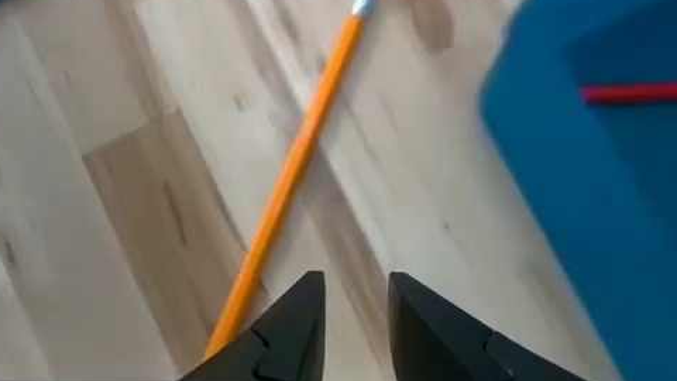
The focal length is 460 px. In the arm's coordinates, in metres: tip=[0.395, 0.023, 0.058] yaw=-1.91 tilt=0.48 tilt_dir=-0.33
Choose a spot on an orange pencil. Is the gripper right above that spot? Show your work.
Orange pencil: pixel (289, 170)
Where the gripper would land: (349, 287)
Offset right in the image ≈ -0.024 m
Offset up in the image ≈ 0.046 m
Image right, in the arm's axes = (cos(yaw), sin(yaw)) = (cos(-1.91), sin(-1.91)) = (-0.333, -0.943)
Image up, in the arm's axes = (-sin(yaw), cos(yaw)) = (0.943, -0.333)
Move = offset right × image right + offset up × image up = -0.024 × (-0.333, -0.943) + 0.046 × (0.943, -0.333) = (0.051, 0.007) m
New position = tip + move = (0.395, 0.023) + (0.051, 0.007) = (0.446, 0.030) m
Length of the move = √(0.051² + 0.007²) = 0.051 m
Lined up (within 0.02 m)? 0.051 ≥ 0.02, so no
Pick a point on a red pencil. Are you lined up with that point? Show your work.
Red pencil: pixel (672, 92)
Where the gripper would land: (349, 287)
Offset right in the image ≈ 0.136 m
Offset up in the image ≈ 0.080 m
Image right, in the arm's axes = (cos(yaw), sin(yaw)) = (cos(-1.91), sin(-1.91)) = (-0.333, -0.943)
Image up, in the arm's axes = (-sin(yaw), cos(yaw)) = (0.943, -0.333)
Move = offset right × image right + offset up × image up = 0.136 × (-0.333, -0.943) + 0.080 × (0.943, -0.333) = (0.030, -0.155) m
New position = tip + move = (0.395, 0.023) + (0.030, -0.155) = (0.425, -0.132) m
Length of the move = √(0.030² + (-0.155)²) = 0.158 m
Lined up (within 0.02 m)? 0.158 ≥ 0.02, so no
